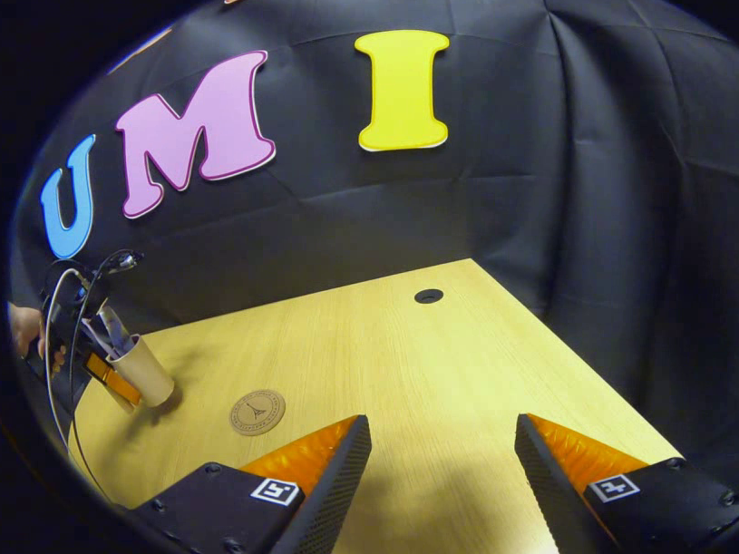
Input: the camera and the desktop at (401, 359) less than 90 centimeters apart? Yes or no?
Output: Yes.
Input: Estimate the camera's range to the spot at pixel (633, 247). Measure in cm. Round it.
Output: 38 centimeters.
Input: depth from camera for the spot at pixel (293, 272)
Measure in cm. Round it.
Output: 63 centimeters.
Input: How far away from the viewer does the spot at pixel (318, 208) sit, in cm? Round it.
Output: 56 centimeters.
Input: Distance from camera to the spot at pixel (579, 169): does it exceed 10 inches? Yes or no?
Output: Yes.
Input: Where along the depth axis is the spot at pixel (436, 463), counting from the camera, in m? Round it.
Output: 0.21 meters.
